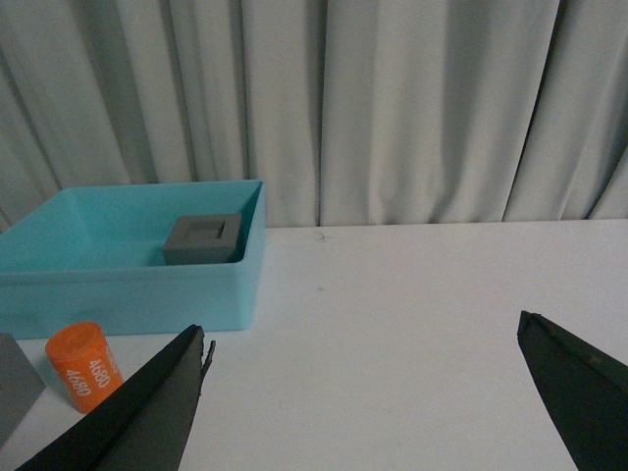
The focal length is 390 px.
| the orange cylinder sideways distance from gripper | left: 22.2 centimetres |
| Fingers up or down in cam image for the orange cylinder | down |
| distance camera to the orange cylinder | 34.9 centimetres |
